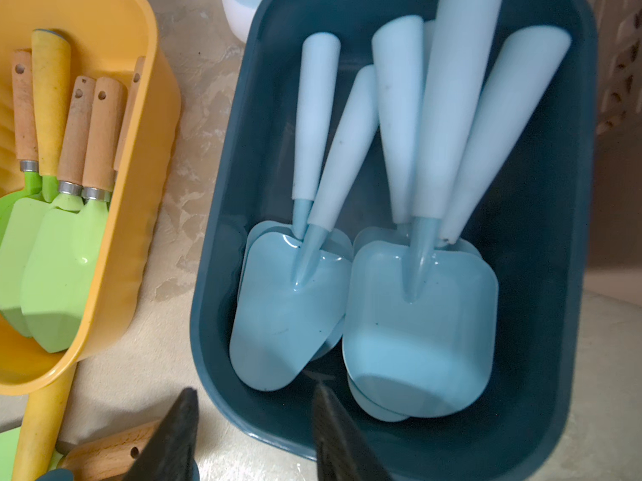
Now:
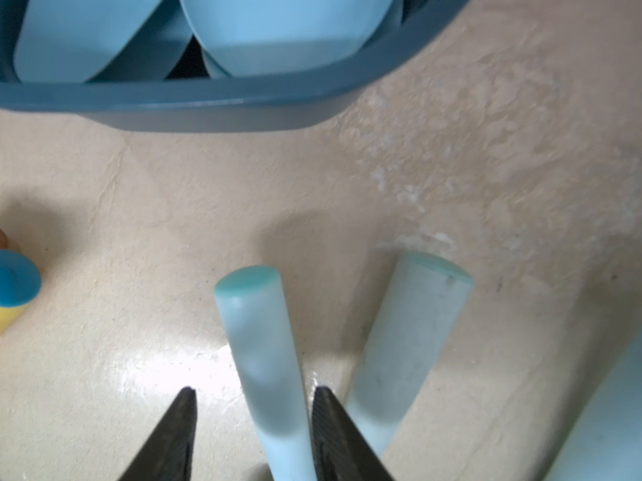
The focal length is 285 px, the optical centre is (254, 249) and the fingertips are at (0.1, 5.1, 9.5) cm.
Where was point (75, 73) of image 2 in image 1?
[272, 381]
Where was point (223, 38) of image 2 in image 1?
[363, 367]
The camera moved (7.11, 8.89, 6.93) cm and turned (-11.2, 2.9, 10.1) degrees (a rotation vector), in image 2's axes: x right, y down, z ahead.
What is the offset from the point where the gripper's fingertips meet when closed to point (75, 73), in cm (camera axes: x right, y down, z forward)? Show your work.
In image 1: (272, 381)
Lens distortion: small, but non-square pixels can throw off triangulation
Depth by eye ≈ 9.7 cm
Right of the camera ≈ -6.1 cm
Down from the camera ≈ -5.6 cm
Offset = (right, down, depth) - fingertips = (-6.1, -5.6, 9.7) - (0.1, 5.1, 9.5) = (-6.2, -10.7, 0.2) cm
Between the fingers? no
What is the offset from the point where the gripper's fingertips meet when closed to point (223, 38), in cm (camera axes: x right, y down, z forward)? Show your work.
In image 1: (363, 367)
Lens distortion: small, but non-square pixels can throw off triangulation
Depth by eye ≈ 9.9 cm
Right of the camera ≈ -1.1 cm
Down from the camera ≈ -6.8 cm
Offset = (right, down, depth) - fingertips = (-1.1, -6.8, 9.9) - (0.1, 5.1, 9.5) = (-1.2, -11.9, 0.4) cm
Between the fingers? no
